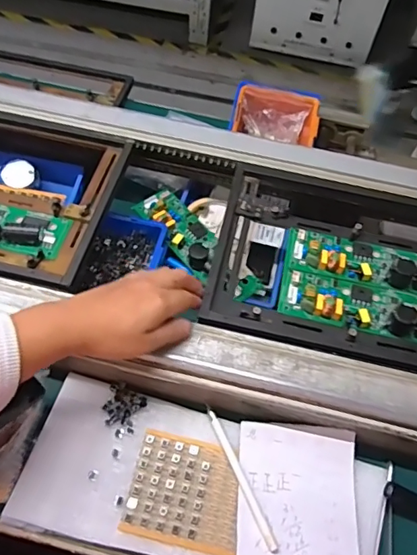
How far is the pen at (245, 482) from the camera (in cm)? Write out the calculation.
Edge pixels: (207, 407), (275, 553)
Physical size across the line of sight ≈ 14.1 cm
Size in pixels = √((275 - 207)² + (553 - 407)²) = 161 px
Focal length ≈ 490 px
Distance from the camera = focal length × physical size / size in pixels = 490 × 14.1 / 161 = 42.9 cm
